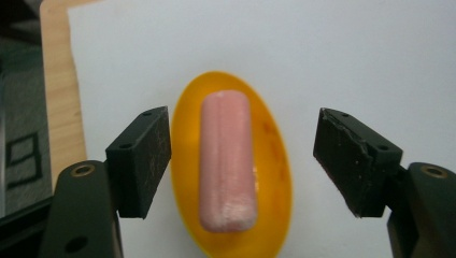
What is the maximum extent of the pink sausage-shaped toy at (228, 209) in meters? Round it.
~0.07 m
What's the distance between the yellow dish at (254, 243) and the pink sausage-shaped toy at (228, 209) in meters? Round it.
~0.04 m
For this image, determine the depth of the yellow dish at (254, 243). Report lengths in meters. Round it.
~0.13 m
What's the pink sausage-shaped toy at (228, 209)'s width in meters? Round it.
~0.03 m
